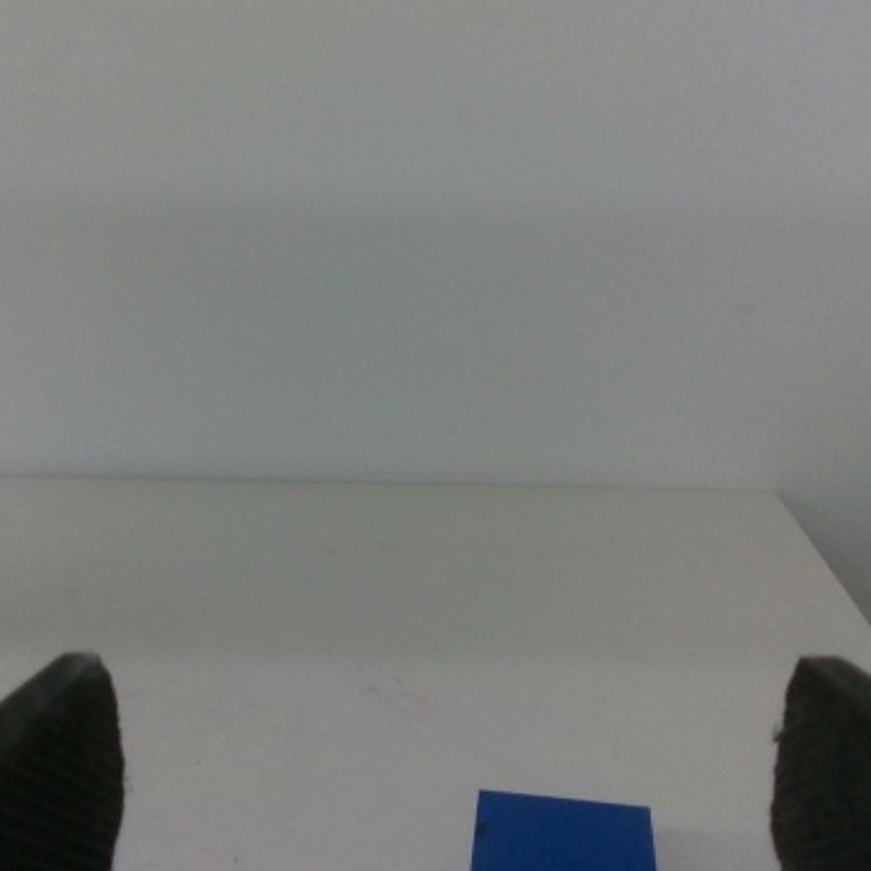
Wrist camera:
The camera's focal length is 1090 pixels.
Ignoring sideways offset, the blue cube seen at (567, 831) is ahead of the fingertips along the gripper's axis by 17 centimeters.
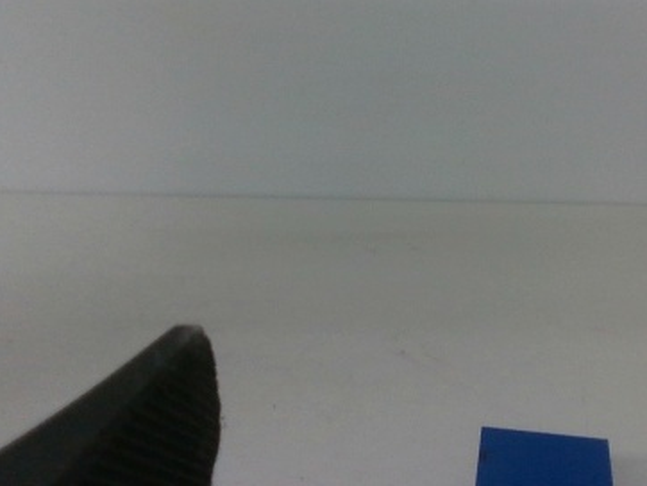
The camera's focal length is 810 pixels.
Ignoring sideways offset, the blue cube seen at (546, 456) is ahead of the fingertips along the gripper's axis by 17 centimeters.
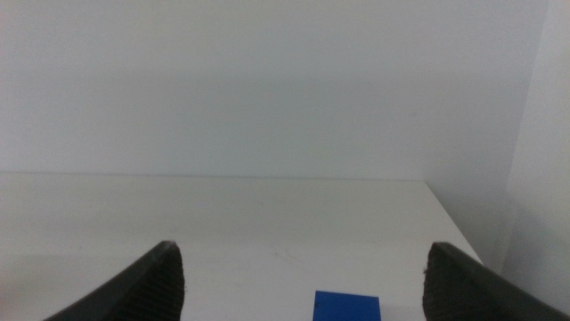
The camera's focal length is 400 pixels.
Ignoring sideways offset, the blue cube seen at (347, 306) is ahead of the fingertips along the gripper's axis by 17 centimeters.
